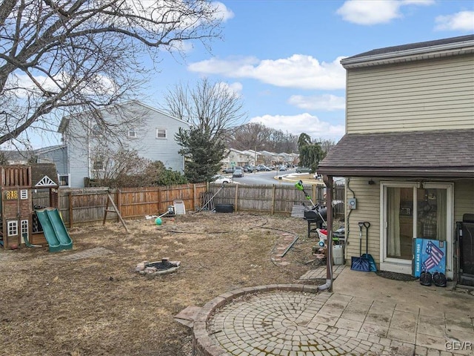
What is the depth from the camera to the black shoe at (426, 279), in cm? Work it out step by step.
Edges: (425, 271), (425, 285)
True size across the view: about 25.5 cm
Size in the image = 285 - 271 = 14 px
Focal length: about 320 px
Distance from the camera = focal length * true size / size in the image = 320 * 25.5 / 14 = 582.9 cm
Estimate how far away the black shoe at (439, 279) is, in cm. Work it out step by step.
Edges: (439, 272), (439, 287)
True size across the view: about 25.3 cm
Size in the image = 287 - 272 = 15 px
Distance from the camera = focal length * true size / size in the image = 320 * 25.3 / 15 = 539.7 cm
